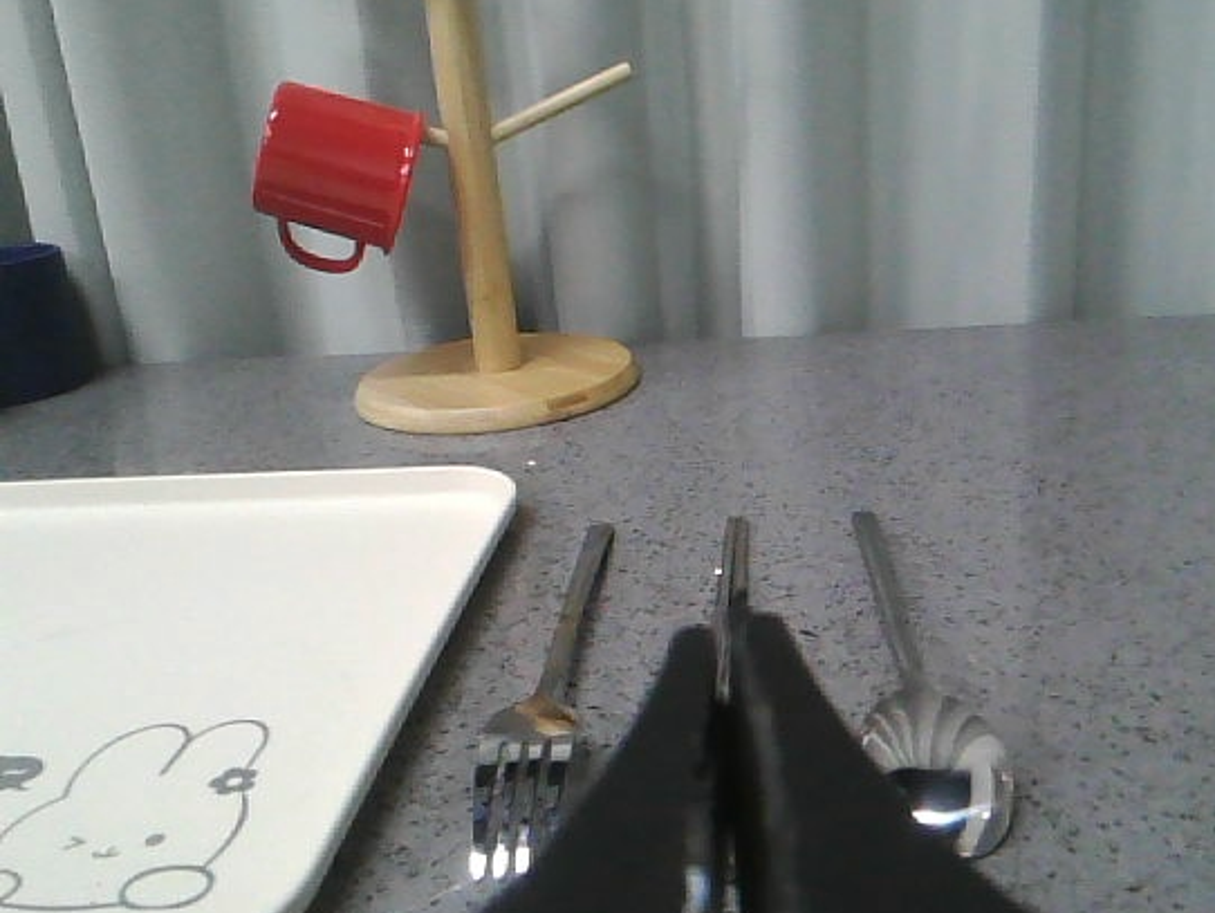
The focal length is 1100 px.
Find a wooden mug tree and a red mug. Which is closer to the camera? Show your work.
Wooden mug tree: at (501, 380), depth: about 57.6 cm
Red mug: at (337, 155), depth: about 51.4 cm
Compare the depths: 51.4 < 57.6
Closer: red mug
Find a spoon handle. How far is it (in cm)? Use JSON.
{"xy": [864, 526], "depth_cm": 41.2}
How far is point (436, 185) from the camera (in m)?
0.67
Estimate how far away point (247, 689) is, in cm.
33.0
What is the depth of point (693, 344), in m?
0.66
